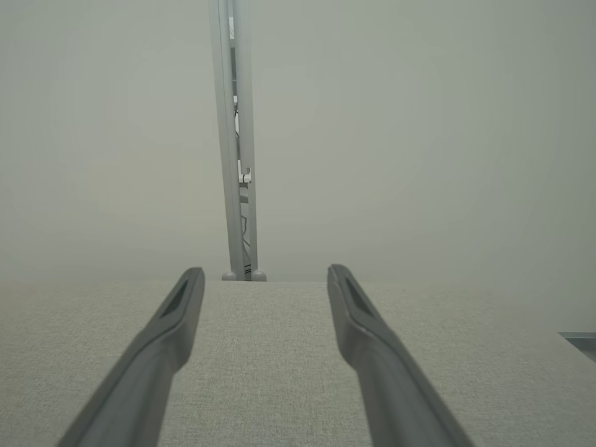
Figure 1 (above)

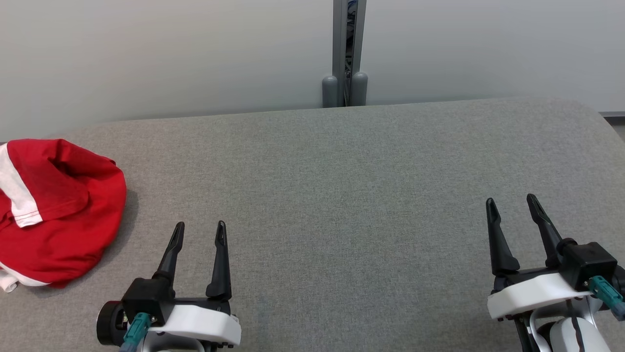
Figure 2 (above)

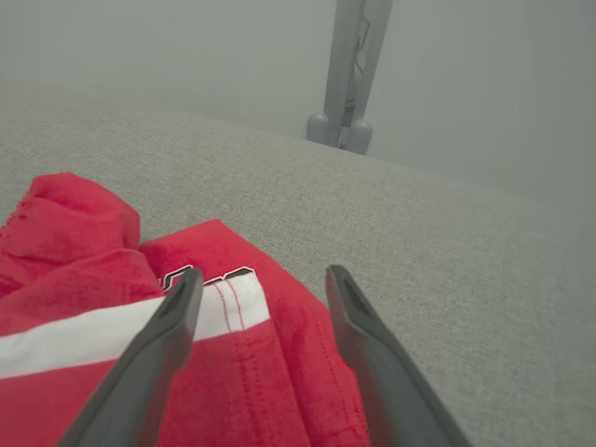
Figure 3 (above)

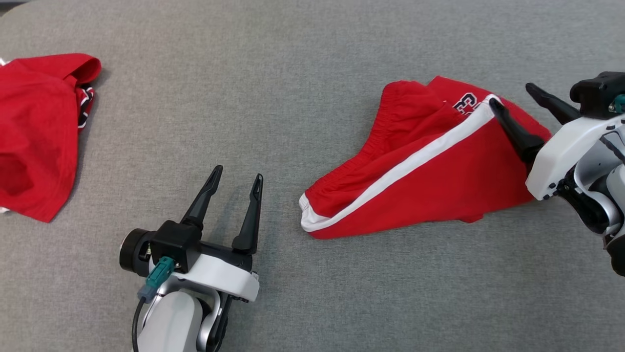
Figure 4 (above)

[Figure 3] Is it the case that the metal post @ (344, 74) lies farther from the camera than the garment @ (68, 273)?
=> Yep.
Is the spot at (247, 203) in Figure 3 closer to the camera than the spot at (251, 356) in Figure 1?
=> Yep.
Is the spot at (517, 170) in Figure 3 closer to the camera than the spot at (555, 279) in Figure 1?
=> Yep.
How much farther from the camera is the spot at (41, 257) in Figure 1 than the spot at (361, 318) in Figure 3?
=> 65.3 centimeters.
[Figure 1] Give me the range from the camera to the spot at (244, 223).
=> 75.0 centimeters.
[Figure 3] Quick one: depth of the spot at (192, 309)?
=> 8.6 centimeters.
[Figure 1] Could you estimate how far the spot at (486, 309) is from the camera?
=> 43.7 centimeters.
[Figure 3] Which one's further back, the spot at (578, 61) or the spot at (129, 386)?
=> The spot at (578, 61).
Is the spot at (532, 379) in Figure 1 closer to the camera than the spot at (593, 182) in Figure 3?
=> Yep.
